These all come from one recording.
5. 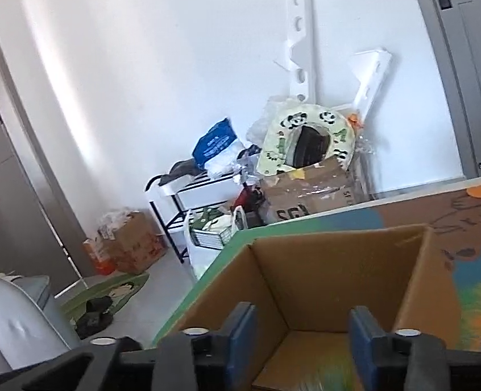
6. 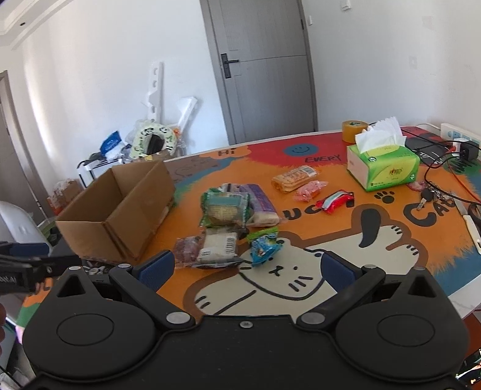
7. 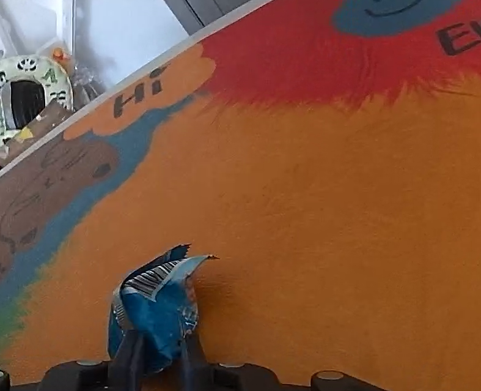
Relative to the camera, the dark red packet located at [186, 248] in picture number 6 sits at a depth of 0.32 m.
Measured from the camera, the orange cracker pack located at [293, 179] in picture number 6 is 0.43 m away.
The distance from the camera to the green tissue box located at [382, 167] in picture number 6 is 0.35 m.
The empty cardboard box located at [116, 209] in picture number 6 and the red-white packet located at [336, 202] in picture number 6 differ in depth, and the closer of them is the empty cardboard box.
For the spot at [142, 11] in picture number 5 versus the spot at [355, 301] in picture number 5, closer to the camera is the spot at [355, 301] in picture number 5.
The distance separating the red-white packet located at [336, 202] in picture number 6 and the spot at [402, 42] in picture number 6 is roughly 0.86 m.
